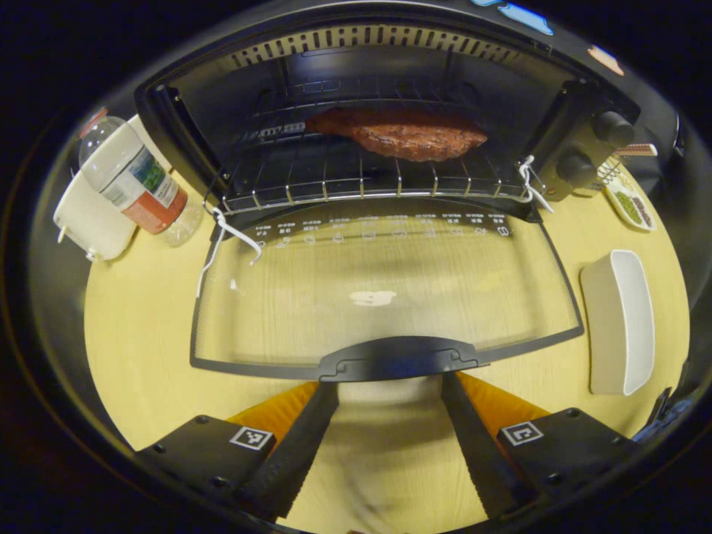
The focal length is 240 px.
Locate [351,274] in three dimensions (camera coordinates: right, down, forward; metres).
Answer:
(-0.004, 0.006, 0.177)

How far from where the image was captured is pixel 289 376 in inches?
4.62

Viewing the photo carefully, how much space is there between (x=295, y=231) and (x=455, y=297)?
0.469ft

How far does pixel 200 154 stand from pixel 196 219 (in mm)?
107

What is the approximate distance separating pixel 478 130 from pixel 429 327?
6.82 inches

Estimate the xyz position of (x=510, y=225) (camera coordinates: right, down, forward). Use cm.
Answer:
(14.2, -4.6, 18.4)

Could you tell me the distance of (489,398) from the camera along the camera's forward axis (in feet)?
0.292

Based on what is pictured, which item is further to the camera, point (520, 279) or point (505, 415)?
point (520, 279)

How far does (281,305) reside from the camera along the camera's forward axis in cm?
17.1

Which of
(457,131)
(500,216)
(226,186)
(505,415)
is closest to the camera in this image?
(505,415)

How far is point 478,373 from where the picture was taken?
140 mm

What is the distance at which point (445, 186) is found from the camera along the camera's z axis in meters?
0.149

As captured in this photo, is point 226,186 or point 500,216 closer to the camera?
point 226,186

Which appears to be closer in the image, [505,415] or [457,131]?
[505,415]

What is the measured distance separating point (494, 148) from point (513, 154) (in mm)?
17

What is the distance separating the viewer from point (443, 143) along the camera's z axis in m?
0.132

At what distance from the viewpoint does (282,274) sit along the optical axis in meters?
0.181

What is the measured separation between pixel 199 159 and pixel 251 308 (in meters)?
0.136

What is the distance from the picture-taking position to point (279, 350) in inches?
6.18

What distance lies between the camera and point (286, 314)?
168 millimetres

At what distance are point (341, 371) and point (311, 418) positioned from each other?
0.109 feet

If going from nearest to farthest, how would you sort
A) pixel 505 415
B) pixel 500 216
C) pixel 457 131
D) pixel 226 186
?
pixel 505 415, pixel 457 131, pixel 226 186, pixel 500 216

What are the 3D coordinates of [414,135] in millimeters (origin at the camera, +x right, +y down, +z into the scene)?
(36, -101, 134)
